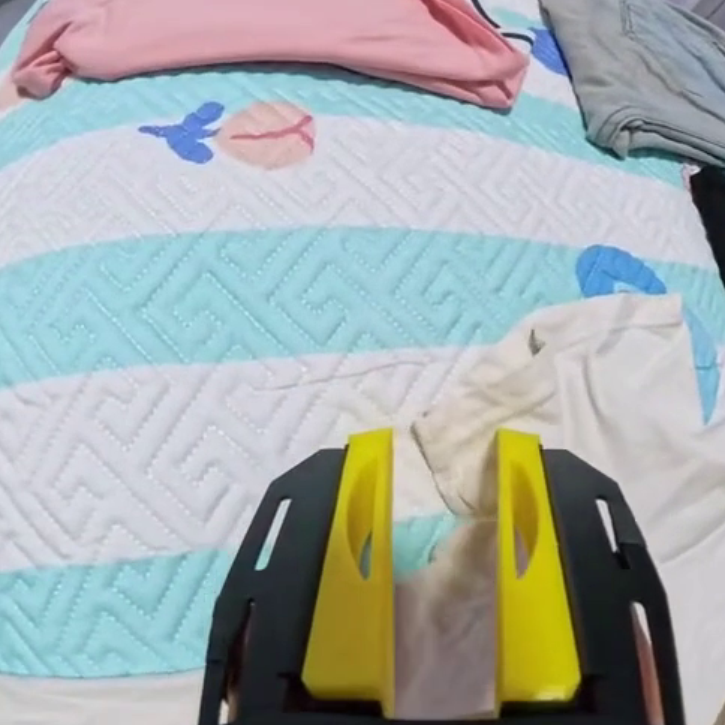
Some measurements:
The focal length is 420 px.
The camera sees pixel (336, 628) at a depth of 0.06 meters.
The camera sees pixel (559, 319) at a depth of 0.18 meters.
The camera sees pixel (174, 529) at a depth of 0.13 meters.
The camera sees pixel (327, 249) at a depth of 0.17 meters.
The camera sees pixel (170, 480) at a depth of 0.14 meters.
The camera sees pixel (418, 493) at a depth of 0.15 meters.
